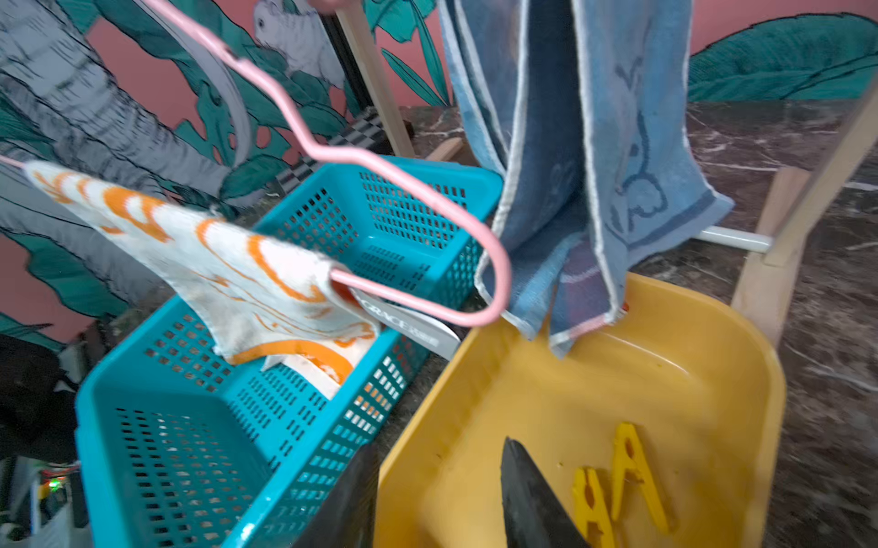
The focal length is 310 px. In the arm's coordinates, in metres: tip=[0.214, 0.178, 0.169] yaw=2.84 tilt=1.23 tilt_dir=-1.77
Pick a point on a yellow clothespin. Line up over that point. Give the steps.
Yellow clothespin: pixel (629, 457)
Spot straight below the gripper: (502, 528)
Gap right in the image ≈ 0.089 m
Gap up in the image ≈ 0.032 m
Image right, in the arm's axes = (cos(yaw), sin(yaw)) = (cos(2.84), sin(2.84)) = (-0.955, 0.297)
Image up, in the arm's axes = (-sin(yaw), cos(yaw)) = (-0.297, -0.955)
Move = gap right × image right + gap up × image up = 0.089 × (-0.955, 0.297) + 0.032 × (-0.297, -0.955) = (-0.094, -0.004) m
Target = tip + move = (0.214, 0.178) + (-0.094, -0.004) = (0.120, 0.174) m
Length of the move = √((-0.094)² + (-0.004)²) = 0.094 m
Lined up before the move (within 0.02 m)? 0.094 ≥ 0.02, so no
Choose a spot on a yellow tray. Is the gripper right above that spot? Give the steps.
Yellow tray: pixel (681, 371)
Spot straight below the gripper: (502, 528)
Gap right in the image ≈ 0.144 m
Gap up in the image ≈ 0.082 m
Image right, in the arm's axes = (cos(yaw), sin(yaw)) = (cos(2.84), sin(2.84)) = (-0.955, 0.297)
Image up, in the arm's axes = (-sin(yaw), cos(yaw)) = (-0.297, -0.955)
Move = gap right × image right + gap up × image up = 0.144 × (-0.955, 0.297) + 0.082 × (-0.297, -0.955) = (-0.162, -0.036) m
Target = tip + move = (0.214, 0.178) + (-0.162, -0.036) = (0.052, 0.142) m
Length of the move = √((-0.162)² + (-0.036)²) = 0.166 m
Lined up (within 0.02 m)? 0.166 ≥ 0.02, so no
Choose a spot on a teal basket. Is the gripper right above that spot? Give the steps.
Teal basket: pixel (217, 448)
Spot straight below the gripper: (502, 528)
Gap right in the image ≈ -0.256 m
Gap up in the image ≈ 0.062 m
Image right, in the arm's axes = (cos(yaw), sin(yaw)) = (cos(2.84), sin(2.84)) = (-0.955, 0.297)
Image up, in the arm's axes = (-sin(yaw), cos(yaw)) = (-0.297, -0.955)
Move = gap right × image right + gap up × image up = -0.256 × (-0.955, 0.297) + 0.062 × (-0.297, -0.955) = (0.226, -0.135) m
Target = tip + move = (0.214, 0.178) + (0.226, -0.135) = (0.440, 0.043) m
Length of the move = √(0.226² + (-0.135)²) = 0.263 m
Lined up (within 0.02 m)? 0.263 ≥ 0.02, so no
